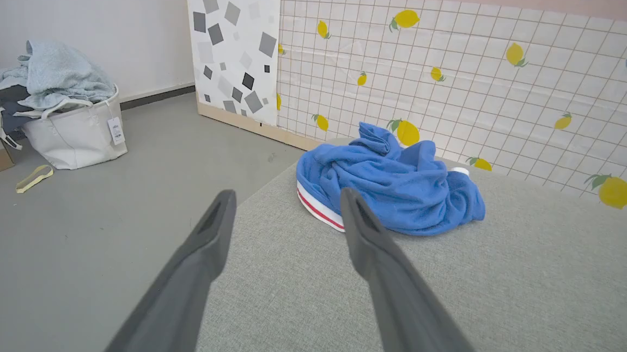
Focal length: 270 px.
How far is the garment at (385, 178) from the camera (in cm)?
30.5
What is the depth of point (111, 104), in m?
1.053
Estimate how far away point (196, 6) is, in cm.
119.1
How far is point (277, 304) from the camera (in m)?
0.233
